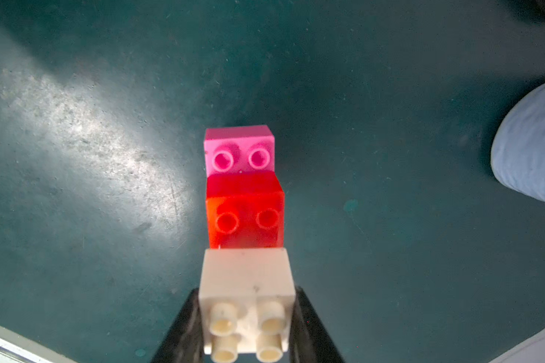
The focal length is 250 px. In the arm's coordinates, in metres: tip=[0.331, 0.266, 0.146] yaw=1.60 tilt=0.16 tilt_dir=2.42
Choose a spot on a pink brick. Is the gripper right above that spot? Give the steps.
Pink brick: at (238, 147)
Spot straight below the gripper: (240, 304)
Error right in the picture ≈ 0.002 m
Error up in the picture ≈ 0.048 m
Picture right, in the arm's axes = (cos(yaw), sin(yaw)) = (cos(1.60), sin(1.60)) = (-0.029, 1.000)
Picture up, in the arm's axes = (-sin(yaw), cos(yaw)) = (-1.000, -0.029)
Move = error right × picture right + error up × picture up = 0.002 × (-0.029, 1.000) + 0.048 × (-1.000, -0.029) = (-0.048, 0.001) m
Goal = tip + move = (0.331, 0.266) + (-0.048, 0.001) = (0.283, 0.267) m
Distance to move = √((-0.048)² + 0.001²) = 0.048 m
Lined up (within 0.02 m)? 0.048 ≥ 0.02, so no
